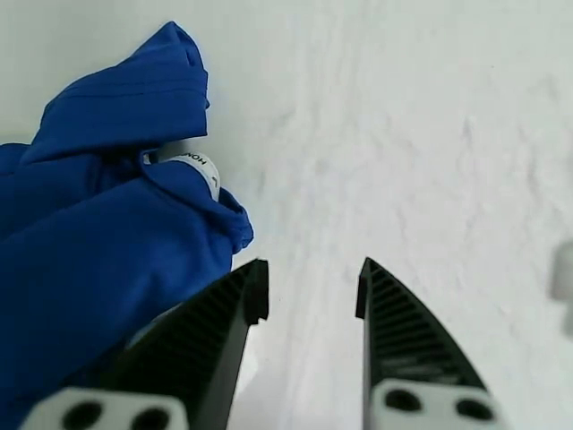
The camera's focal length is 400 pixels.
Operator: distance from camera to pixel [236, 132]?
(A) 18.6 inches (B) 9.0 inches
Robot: (B)
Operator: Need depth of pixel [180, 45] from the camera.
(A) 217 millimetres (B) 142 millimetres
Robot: (A)
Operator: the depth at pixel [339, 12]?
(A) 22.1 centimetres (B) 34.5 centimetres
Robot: (A)
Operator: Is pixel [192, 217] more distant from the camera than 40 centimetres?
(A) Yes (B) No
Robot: (B)
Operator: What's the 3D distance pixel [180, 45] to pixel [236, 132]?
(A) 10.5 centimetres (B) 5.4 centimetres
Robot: (B)
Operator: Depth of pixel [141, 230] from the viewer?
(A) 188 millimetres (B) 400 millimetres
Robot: (A)
